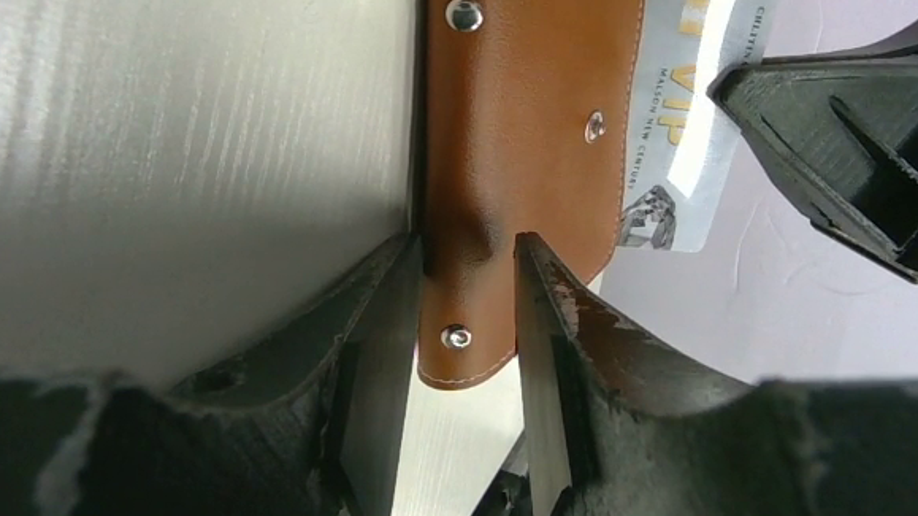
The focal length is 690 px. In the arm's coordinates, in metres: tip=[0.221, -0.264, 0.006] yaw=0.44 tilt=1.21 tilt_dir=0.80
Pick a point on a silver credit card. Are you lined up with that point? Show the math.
Silver credit card: pixel (703, 111)
Going straight down, the gripper lands at: (456, 246)
Gap right in the picture ≈ 0.093 m
Gap up in the picture ≈ -0.004 m
Picture right, in the arm's axes = (cos(yaw), sin(yaw)) = (cos(0.44), sin(0.44)) = (0.905, 0.426)
Picture up, in the arm's axes = (-sin(yaw), cos(yaw)) = (-0.426, 0.905)
Move = gap right × picture right + gap up × picture up = 0.093 × (0.905, 0.426) + (-0.004) × (-0.426, 0.905) = (0.086, 0.036) m
Goal = tip + move = (0.221, -0.264) + (0.086, 0.036) = (0.307, -0.228) m
Length of the move = √(0.086² + 0.036²) = 0.093 m
Lined up (within 0.02 m)? 0.093 ≥ 0.02, so no
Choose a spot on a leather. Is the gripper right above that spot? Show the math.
Leather: pixel (527, 97)
Going straight down, the gripper lands at: (456, 246)
Gap right in the picture ≈ 0.020 m
Gap up in the picture ≈ 0.028 m
Picture right, in the arm's axes = (cos(yaw), sin(yaw)) = (cos(0.44), sin(0.44)) = (0.905, 0.426)
Picture up, in the arm's axes = (-sin(yaw), cos(yaw)) = (-0.426, 0.905)
Move = gap right × picture right + gap up × picture up = 0.020 × (0.905, 0.426) + 0.028 × (-0.426, 0.905) = (0.006, 0.034) m
Goal = tip + move = (0.221, -0.264) + (0.006, 0.034) = (0.227, -0.230) m
Length of the move = √(0.006² + 0.034²) = 0.035 m
Lined up (within 0.02 m)? 0.035 ≥ 0.02, so no
